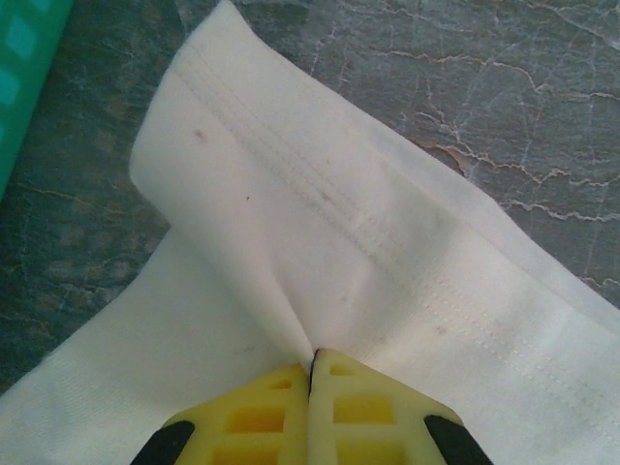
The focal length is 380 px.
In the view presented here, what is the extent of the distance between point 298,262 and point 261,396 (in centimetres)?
3.4

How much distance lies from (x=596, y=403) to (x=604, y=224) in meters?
0.046

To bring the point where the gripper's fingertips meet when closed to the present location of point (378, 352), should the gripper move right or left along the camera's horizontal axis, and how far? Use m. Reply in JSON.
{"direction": "right", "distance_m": 0.017}

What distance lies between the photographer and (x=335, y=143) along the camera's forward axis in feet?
0.314

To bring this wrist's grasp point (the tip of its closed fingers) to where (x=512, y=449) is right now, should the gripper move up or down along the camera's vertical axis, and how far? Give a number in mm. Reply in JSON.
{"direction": "down", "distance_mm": 21}

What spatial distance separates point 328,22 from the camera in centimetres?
9.8

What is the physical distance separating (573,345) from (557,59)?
0.243 ft

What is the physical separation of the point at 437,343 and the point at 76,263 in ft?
0.308

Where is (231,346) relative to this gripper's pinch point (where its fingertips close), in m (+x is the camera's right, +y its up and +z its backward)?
(-0.020, 0.006, -0.003)

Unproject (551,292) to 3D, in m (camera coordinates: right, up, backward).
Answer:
(0.063, -0.015, -0.096)

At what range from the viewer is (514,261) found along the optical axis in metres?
0.096

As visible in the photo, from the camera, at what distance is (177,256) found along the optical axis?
97 mm

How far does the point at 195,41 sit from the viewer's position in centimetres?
9.6

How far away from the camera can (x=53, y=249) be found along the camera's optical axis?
97 millimetres

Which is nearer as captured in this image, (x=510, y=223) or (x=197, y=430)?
(x=197, y=430)

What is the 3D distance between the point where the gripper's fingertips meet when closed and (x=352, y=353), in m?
0.012

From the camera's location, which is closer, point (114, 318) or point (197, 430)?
point (197, 430)

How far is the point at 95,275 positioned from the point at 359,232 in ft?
0.223

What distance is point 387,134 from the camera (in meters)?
0.098

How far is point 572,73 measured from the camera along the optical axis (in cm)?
9.9

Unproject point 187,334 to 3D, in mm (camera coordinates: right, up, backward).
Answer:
(-30, -26, -97)

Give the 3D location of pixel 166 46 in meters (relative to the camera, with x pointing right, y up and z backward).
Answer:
(-0.036, 0.048, -0.098)

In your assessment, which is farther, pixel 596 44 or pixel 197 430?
pixel 596 44

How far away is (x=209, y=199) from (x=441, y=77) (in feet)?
0.221

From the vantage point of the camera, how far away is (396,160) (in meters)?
0.097
